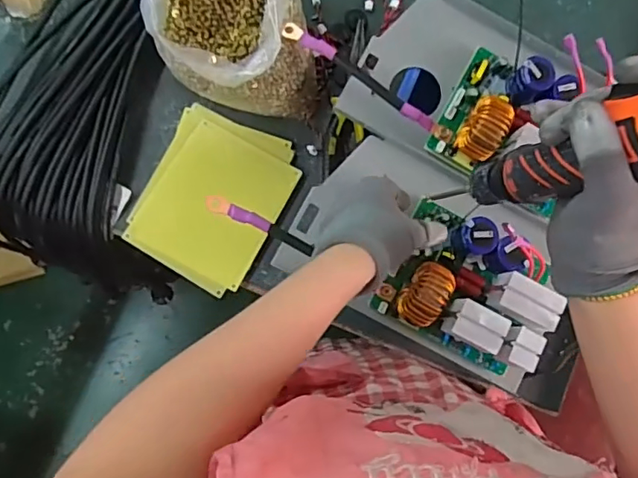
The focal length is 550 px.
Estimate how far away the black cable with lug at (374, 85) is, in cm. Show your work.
Endpoints: (284, 26), (451, 136)
Physical span ≈ 19.5 cm
Apparent span = √((451 − 284)² + (136 − 26)²) = 200 px
Depth = focal length × physical span / apparent span = 550 × 19.5 / 200 = 53.6 cm
